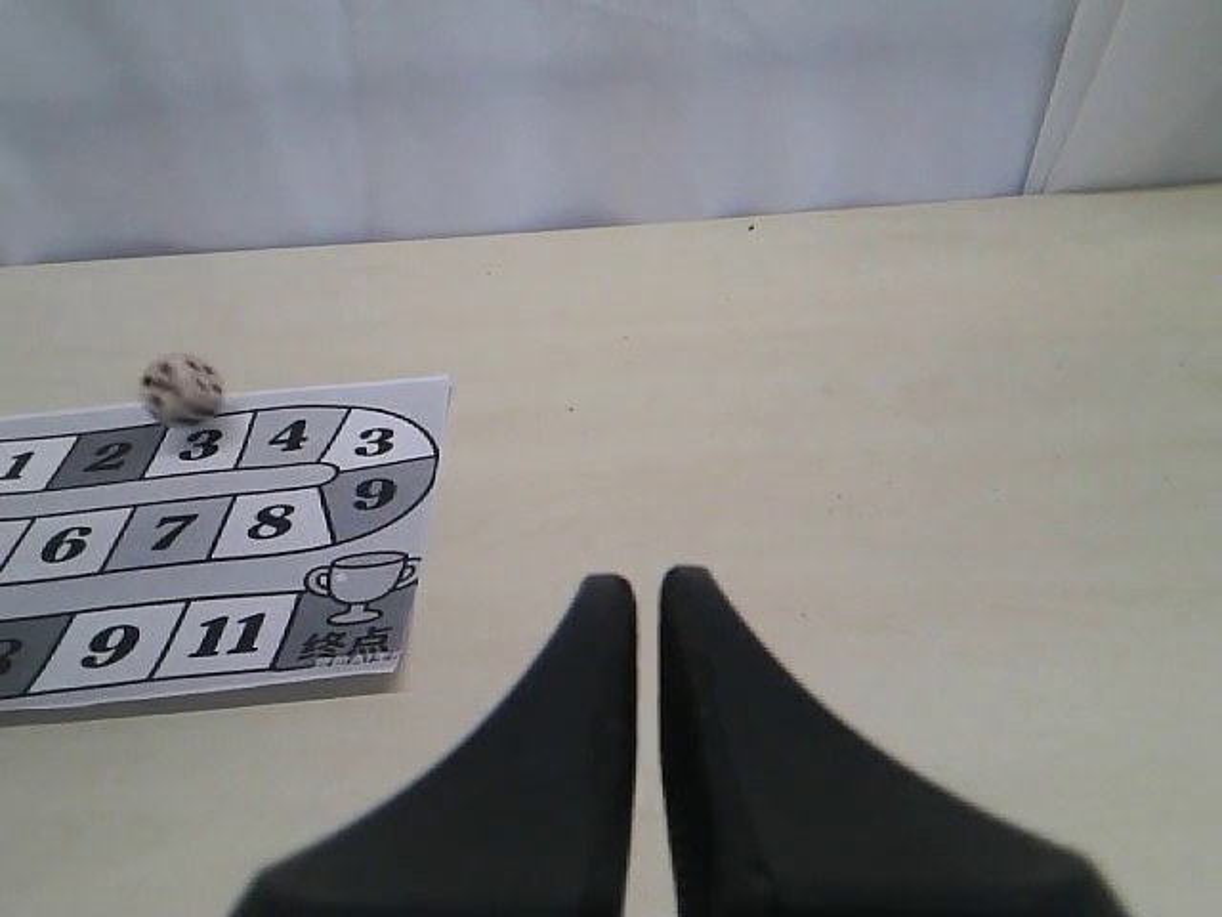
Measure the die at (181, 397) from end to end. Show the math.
Actual span ≈ 3.9 cm
Opposite edges: (181, 354), (181, 425)
Span in pixels = 425 - 354 = 71 px
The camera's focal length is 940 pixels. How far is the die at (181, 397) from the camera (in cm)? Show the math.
Depth = focal length × actual span / span in pixels = 940 × 3.9 / 71 = 51.6 cm
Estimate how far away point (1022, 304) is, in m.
0.549
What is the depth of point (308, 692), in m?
0.349
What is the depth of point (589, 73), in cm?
62.0
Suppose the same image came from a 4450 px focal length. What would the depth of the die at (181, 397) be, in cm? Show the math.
Depth = focal length × actual span / span in pixels = 4450 × 3.9 / 71 = 244.4 cm
